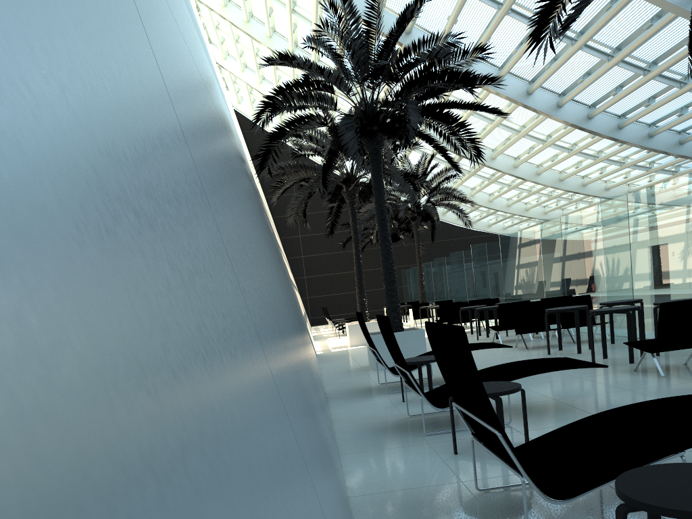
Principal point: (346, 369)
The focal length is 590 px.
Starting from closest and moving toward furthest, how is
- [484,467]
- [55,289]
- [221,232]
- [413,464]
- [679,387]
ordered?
[55,289] → [221,232] → [484,467] → [413,464] → [679,387]

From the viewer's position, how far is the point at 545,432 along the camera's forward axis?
5138 millimetres

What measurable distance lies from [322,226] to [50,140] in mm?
35613

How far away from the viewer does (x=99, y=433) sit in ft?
1.43

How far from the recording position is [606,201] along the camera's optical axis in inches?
423

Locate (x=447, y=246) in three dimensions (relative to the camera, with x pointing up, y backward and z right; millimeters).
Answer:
(7464, -35806, 6181)

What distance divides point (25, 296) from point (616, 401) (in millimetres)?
6336

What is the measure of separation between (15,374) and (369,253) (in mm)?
35915

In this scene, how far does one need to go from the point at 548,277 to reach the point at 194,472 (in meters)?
14.1

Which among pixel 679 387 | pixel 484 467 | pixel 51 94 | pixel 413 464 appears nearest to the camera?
pixel 51 94

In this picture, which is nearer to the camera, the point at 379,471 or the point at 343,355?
the point at 379,471

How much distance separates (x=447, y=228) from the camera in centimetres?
3570

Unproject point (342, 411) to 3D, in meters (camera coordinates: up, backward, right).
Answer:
(-0.52, -7.18, -0.05)

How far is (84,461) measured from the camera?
1.31 ft

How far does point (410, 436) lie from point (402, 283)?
30991 millimetres

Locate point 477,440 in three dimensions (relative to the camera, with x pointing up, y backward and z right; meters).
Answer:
(-0.45, -3.65, 0.81)

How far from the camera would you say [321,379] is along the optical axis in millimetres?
9521

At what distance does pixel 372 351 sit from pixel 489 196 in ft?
74.9

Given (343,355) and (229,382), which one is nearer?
(229,382)

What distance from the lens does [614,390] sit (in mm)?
6561

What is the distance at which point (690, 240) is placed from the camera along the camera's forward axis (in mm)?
9181

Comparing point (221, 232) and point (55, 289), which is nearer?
point (55, 289)

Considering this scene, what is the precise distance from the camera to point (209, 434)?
0.77 metres
